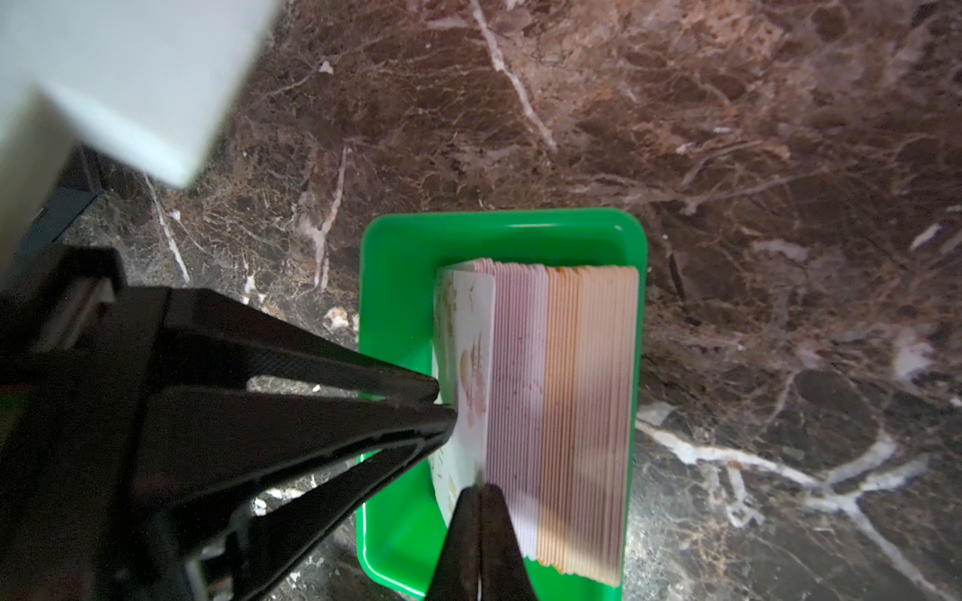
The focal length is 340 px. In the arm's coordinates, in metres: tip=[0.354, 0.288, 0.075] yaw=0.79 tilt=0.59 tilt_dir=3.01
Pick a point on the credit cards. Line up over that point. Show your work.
Credit cards: at (562, 416)
Spot straight below the gripper: (523, 433)
Offset right in the image: about 0.023 m
Offset up in the image: about 0.022 m
Image right, in the arm's axes = (cos(yaw), sin(yaw)) = (cos(0.79), sin(0.79)) = (0.704, 0.710)
Image up, in the arm's axes = (-sin(yaw), cos(yaw)) = (-0.710, 0.704)
Move = offset right * image right + offset up * image up = 0.023 * (0.704, 0.710) + 0.022 * (-0.710, 0.704) = (0.001, 0.032) m
New position = tip + move = (0.354, 0.288) + (0.001, 0.032) = (0.355, 0.320) m
Length of the move = sqrt(0.001^2 + 0.032^2) = 0.032 m
Lined up before moving (within 0.02 m)? 0.032 >= 0.02, so no
